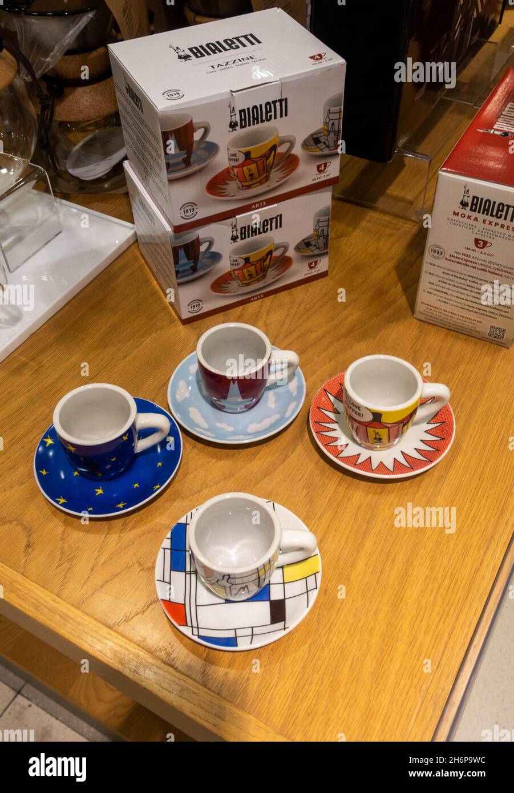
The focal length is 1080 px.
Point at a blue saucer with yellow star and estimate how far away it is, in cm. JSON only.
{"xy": [113, 489], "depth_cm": 85.8}
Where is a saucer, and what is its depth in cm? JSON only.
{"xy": [231, 614], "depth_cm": 78.8}
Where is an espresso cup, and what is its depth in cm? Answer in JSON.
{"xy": [243, 545], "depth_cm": 81.9}
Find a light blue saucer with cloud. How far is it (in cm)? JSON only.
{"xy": [231, 423], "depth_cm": 89.9}
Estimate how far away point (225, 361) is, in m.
0.921
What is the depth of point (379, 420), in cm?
83.4
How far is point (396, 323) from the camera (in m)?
0.991
